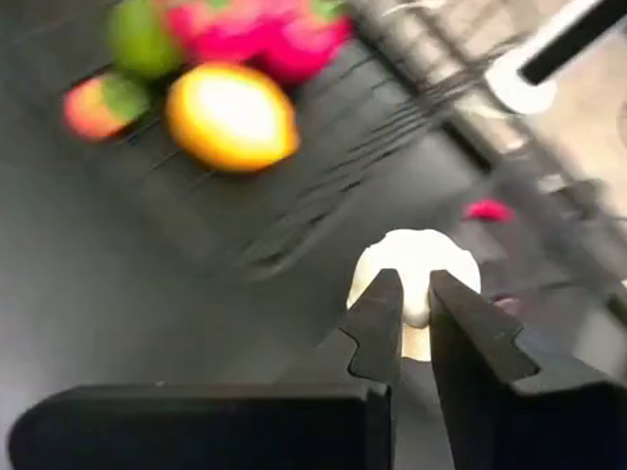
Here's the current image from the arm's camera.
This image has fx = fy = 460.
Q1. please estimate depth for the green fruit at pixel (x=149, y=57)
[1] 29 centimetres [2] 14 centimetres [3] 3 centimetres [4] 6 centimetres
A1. [1] 29 centimetres

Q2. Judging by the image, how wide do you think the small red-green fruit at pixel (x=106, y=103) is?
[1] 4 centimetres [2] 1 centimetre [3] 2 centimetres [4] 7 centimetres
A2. [1] 4 centimetres

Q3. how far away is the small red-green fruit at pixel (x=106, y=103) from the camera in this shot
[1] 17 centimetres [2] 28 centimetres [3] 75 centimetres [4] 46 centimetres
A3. [2] 28 centimetres

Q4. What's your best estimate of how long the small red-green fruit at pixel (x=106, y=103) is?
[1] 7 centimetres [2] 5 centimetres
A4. [2] 5 centimetres

